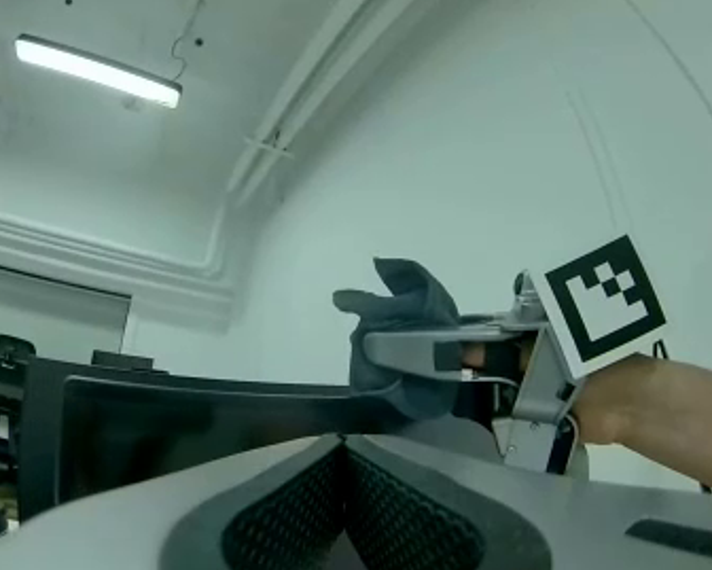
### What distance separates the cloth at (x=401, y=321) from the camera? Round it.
Looks like 22 centimetres.

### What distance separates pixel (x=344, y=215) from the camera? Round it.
Looks like 184 centimetres.

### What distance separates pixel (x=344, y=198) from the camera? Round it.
Looks like 189 centimetres.

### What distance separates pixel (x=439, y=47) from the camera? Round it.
Looks like 142 centimetres.

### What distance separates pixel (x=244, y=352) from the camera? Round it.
Looks like 275 centimetres.

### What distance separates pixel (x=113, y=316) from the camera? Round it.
Looks like 260 centimetres.

